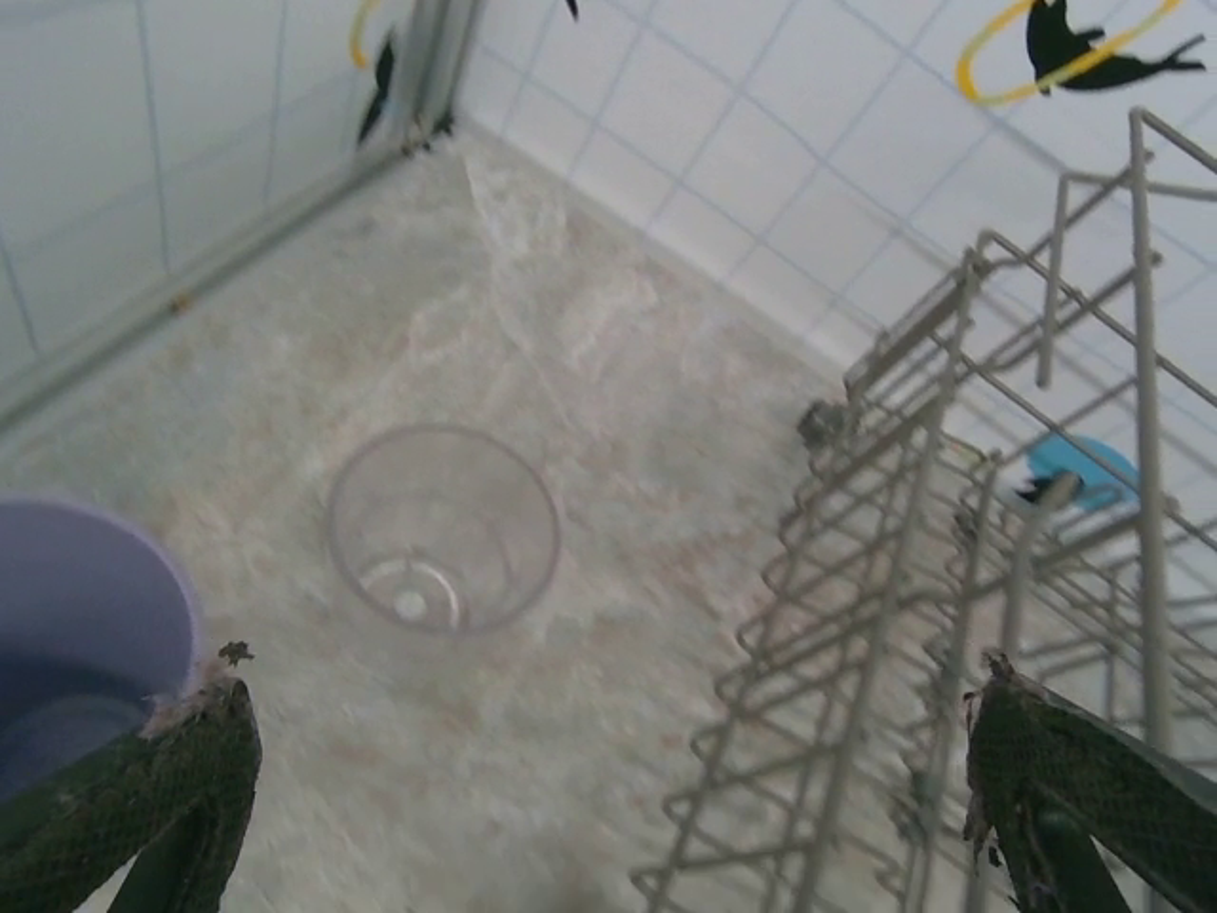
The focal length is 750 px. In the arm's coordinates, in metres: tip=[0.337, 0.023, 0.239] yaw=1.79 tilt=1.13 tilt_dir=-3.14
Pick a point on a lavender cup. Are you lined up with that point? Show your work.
Lavender cup: at (77, 628)
Going straight down, the gripper lands at: (356, 884)
Offset right in the picture: about -0.103 m
Offset up in the picture: about 0.060 m
Picture right, in the arm's axes = (cos(yaw), sin(yaw)) = (cos(1.79), sin(1.79)) = (-0.217, 0.976)
Picture up, in the arm's axes = (-sin(yaw), cos(yaw)) = (-0.976, -0.217)
Move = offset right * picture right + offset up * picture up = -0.103 * (-0.217, 0.976) + 0.060 * (-0.976, -0.217) = (-0.036, -0.114) m
Goal = tip + move = (0.337, 0.023) + (-0.036, -0.114) = (0.301, -0.091) m
Length of the move = sqrt((-0.036)^2 + (-0.114)^2) = 0.120 m
Lined up (within 0.02 m)? 0.120 >= 0.02, so no
